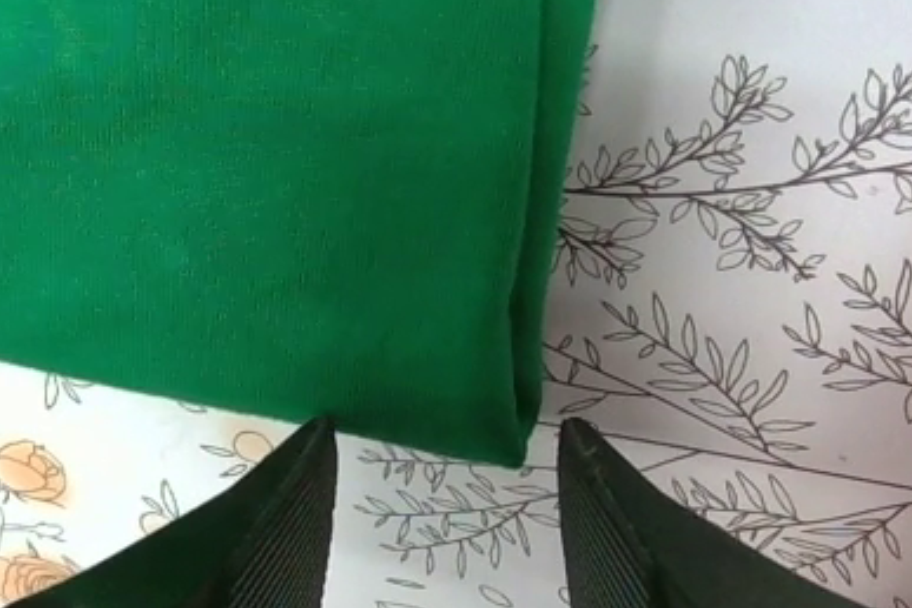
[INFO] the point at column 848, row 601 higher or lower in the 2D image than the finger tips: lower
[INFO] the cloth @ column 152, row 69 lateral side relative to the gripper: left
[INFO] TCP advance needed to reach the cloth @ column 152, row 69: 24mm
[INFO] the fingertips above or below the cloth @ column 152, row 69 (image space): below
